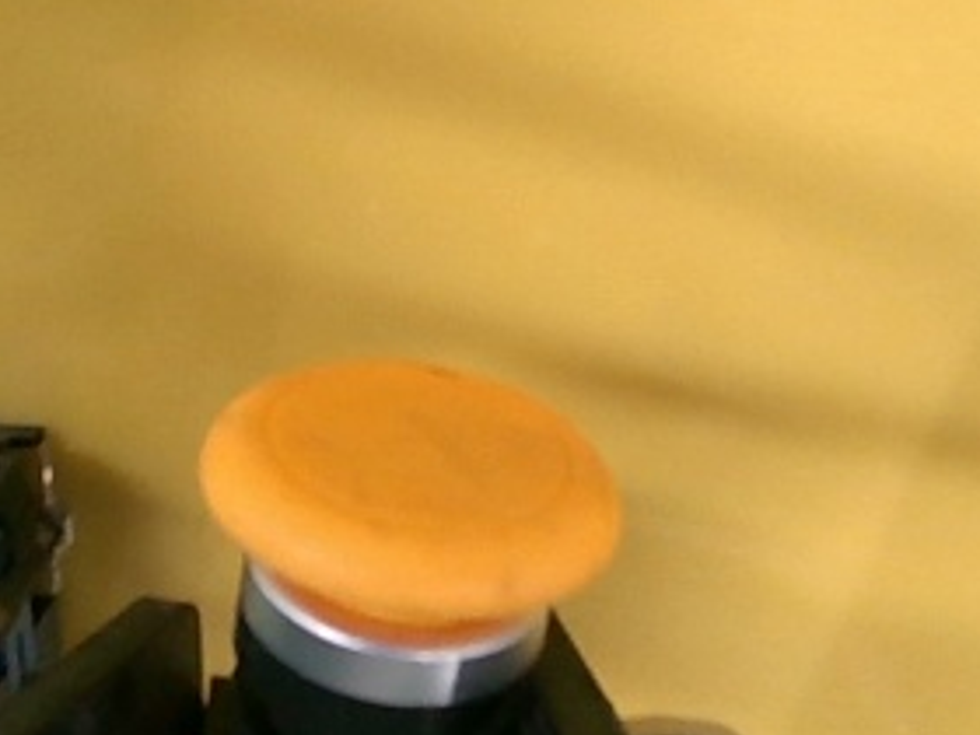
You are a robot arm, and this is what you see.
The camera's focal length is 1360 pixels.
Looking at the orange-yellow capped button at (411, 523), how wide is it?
4 centimeters
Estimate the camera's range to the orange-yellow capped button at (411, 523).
12 centimeters
